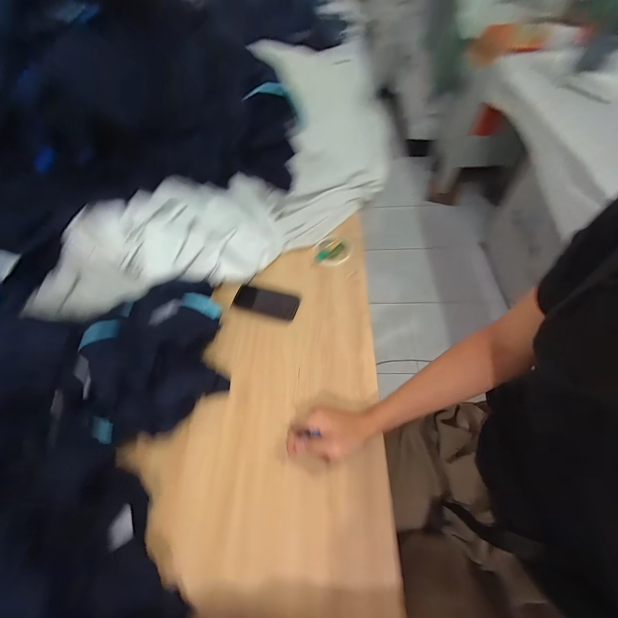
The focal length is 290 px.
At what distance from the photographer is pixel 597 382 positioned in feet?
1.698

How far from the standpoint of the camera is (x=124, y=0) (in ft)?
1.809

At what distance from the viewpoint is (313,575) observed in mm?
443

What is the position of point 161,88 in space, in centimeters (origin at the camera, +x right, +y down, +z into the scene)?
(-35.2, -52.5, 69.6)

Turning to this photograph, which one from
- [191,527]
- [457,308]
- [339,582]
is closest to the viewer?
[339,582]

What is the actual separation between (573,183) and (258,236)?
51.21 inches

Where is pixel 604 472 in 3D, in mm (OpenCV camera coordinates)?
(481, 267, 476)

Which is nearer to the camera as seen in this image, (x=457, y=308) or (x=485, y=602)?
(x=485, y=602)

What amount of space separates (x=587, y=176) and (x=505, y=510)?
4.303 ft

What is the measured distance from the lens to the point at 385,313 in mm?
1562

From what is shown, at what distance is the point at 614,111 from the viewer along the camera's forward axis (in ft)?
3.343

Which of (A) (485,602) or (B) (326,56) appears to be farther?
(B) (326,56)

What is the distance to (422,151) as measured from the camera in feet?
7.496

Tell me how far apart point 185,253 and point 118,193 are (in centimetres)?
18.4

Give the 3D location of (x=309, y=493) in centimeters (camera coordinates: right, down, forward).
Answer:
(0.1, 33.3, 52.7)

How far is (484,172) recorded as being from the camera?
6.747ft

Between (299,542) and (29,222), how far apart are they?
0.844 meters

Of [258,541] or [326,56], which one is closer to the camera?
[258,541]

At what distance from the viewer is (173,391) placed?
542 mm

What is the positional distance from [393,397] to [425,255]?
151.8 centimetres

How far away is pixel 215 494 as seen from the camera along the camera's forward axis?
51.6cm

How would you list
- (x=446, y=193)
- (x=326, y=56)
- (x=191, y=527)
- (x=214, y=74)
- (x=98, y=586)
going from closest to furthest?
1. (x=98, y=586)
2. (x=191, y=527)
3. (x=214, y=74)
4. (x=326, y=56)
5. (x=446, y=193)

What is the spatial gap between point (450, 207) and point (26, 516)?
232.7 cm
